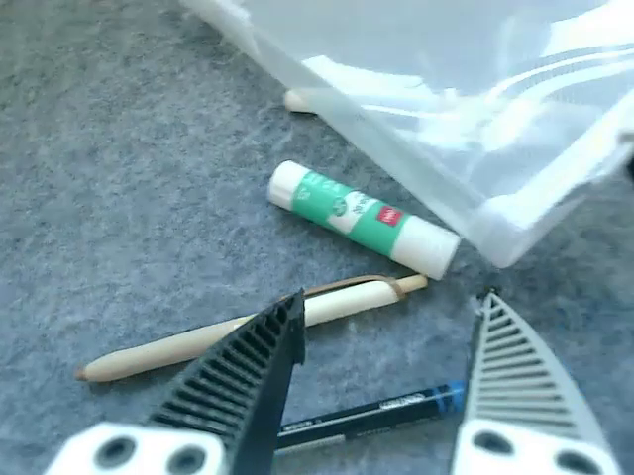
How far does the glue stick at column 414, row 242 extend at its longest? (Unit: inches) Format: JSON
Answer:
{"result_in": 3.2}
What's the straight distance from the beige pen at column 367, row 296 over to the black pen at column 335, row 427? (Unit: inches) Format: JSON
Answer:
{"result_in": 1.9}
Quick check: width of the glue stick at column 414, row 242? (Unit: inches) Format: JSON
Answer:
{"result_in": 0.7}
